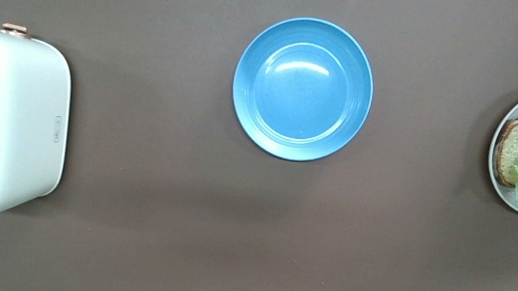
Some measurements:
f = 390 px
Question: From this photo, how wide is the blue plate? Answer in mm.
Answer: 197 millimeters

